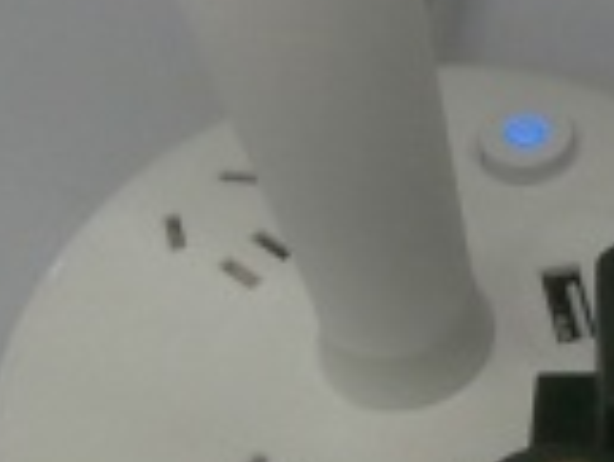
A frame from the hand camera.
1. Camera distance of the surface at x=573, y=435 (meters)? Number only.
0.083
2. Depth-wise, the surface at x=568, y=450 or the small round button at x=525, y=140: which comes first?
surface at x=568, y=450
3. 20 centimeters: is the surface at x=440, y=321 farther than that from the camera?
no
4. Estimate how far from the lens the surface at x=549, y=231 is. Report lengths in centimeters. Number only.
15.0
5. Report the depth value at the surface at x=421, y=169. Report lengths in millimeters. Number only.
111
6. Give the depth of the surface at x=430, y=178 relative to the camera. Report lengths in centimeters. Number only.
11.3
